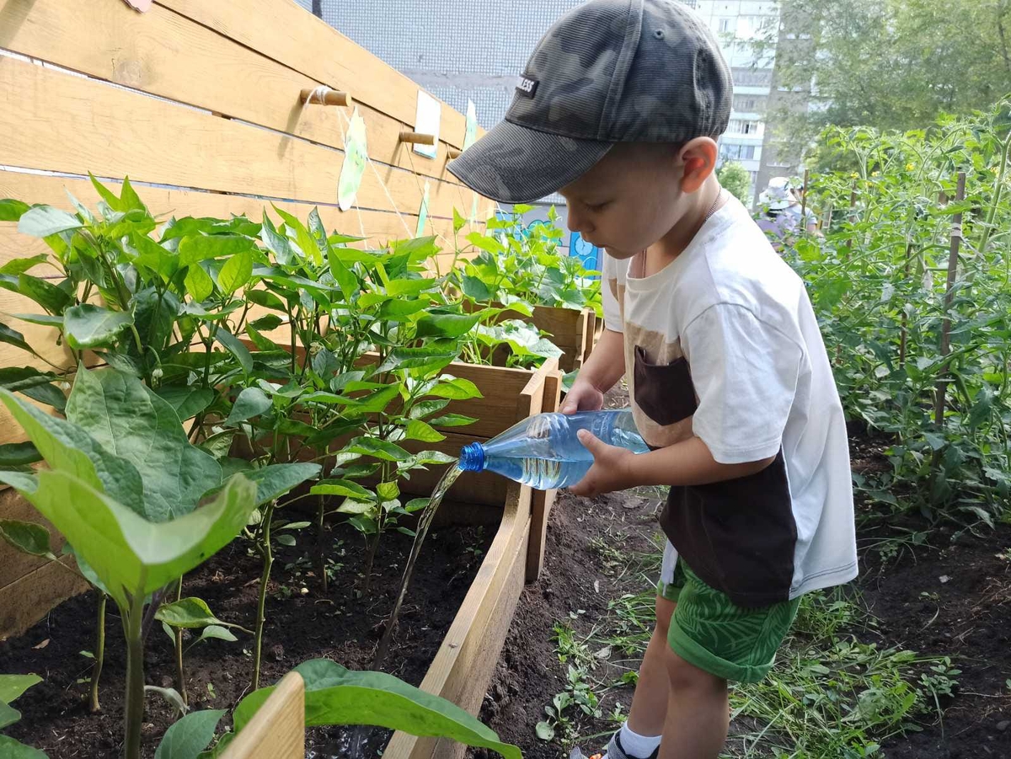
1. Looking at this photo, what's the depth of the wooden stake at (949, 303), in metres? Roughly is fine.
2.0
2. Looking at this picture, how long is the plastic bottle, in metres? Roughly is fine.
0.3
3. Nearer to camera: the wooden plank at (542, 496), or the large green leaf at (137, 537)?
large green leaf
4. What's the end-to-end length of the wooden plank at (542, 496), in metres? Roughly is fine.
0.4
